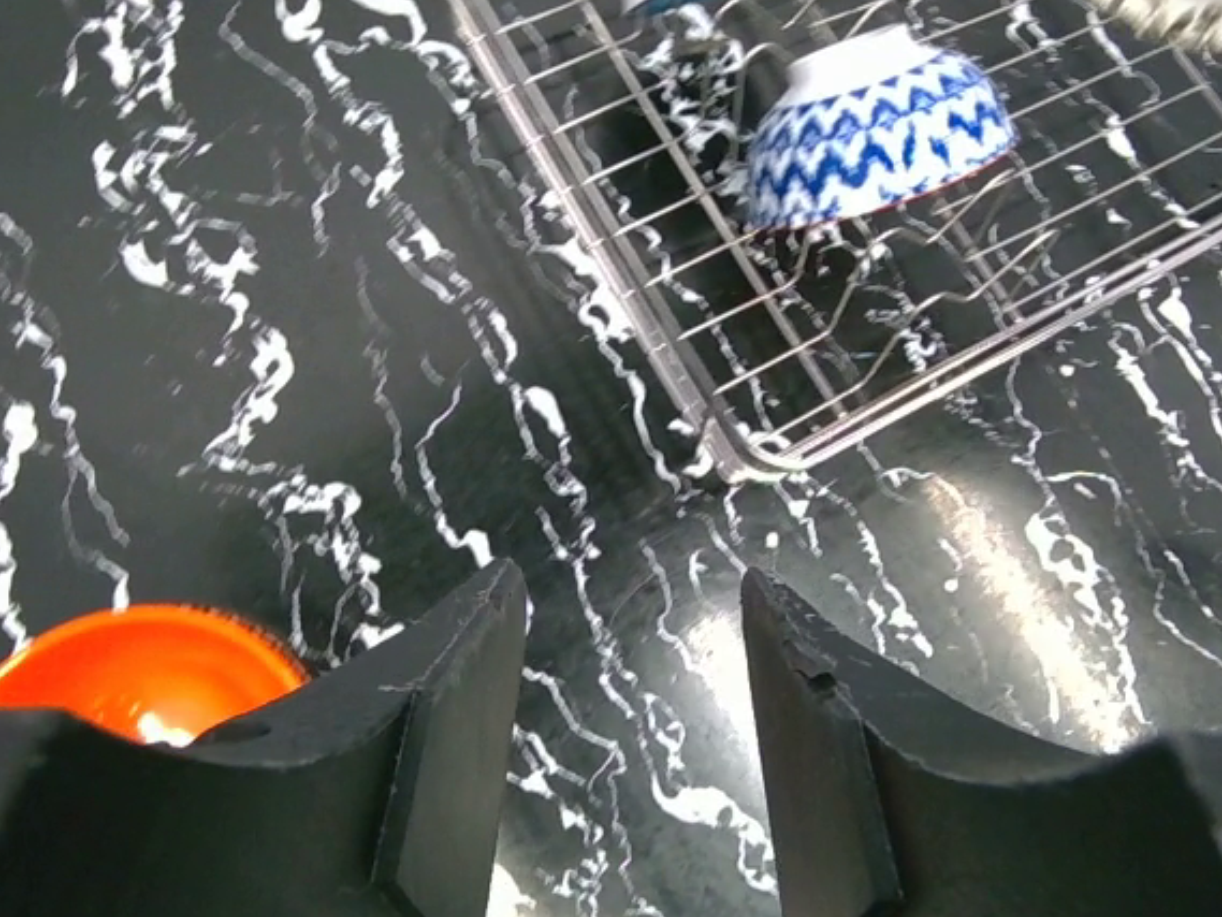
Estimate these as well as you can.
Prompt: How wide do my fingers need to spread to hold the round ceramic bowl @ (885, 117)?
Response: 9.8 cm

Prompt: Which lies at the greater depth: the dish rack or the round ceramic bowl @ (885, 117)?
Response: The dish rack

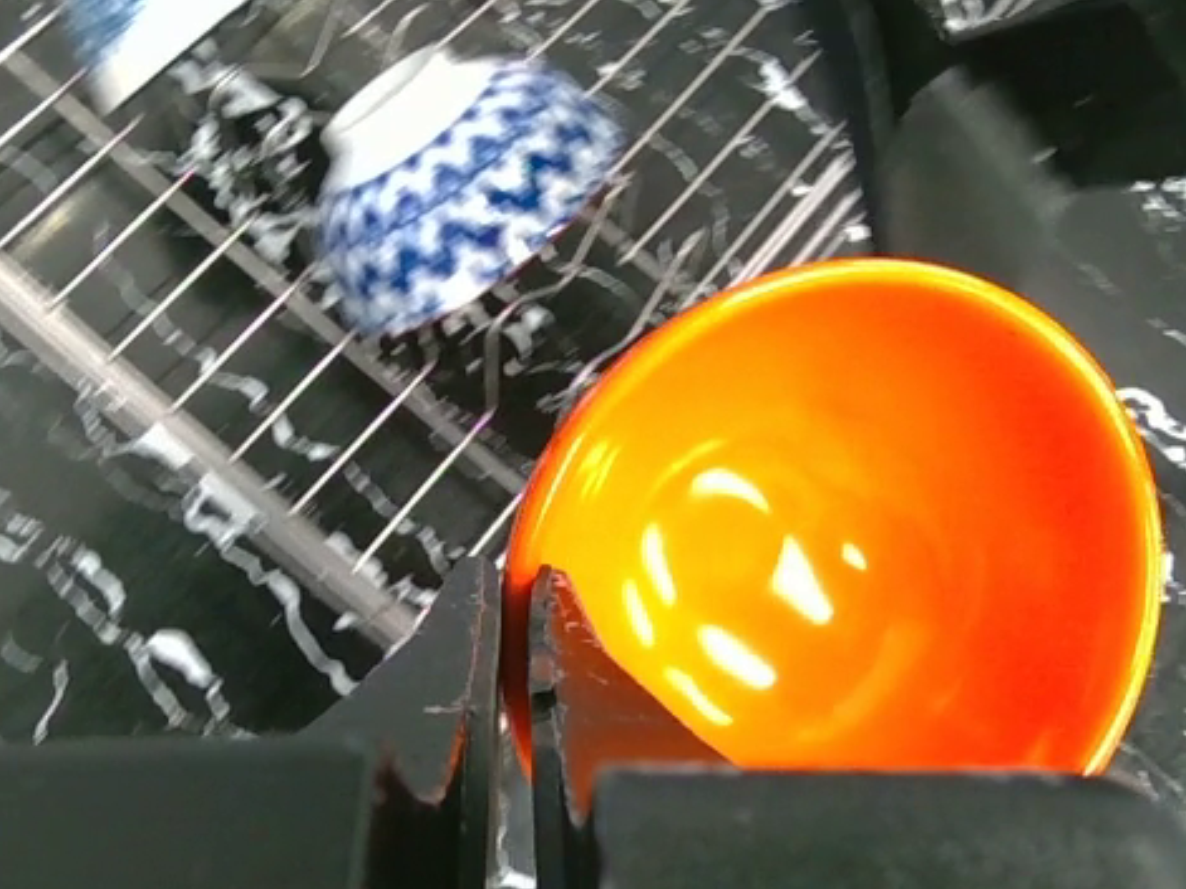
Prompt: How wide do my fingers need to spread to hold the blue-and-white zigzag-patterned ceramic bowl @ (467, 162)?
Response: 10.0 cm

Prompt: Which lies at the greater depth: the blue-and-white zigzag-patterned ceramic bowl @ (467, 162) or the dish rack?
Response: The dish rack

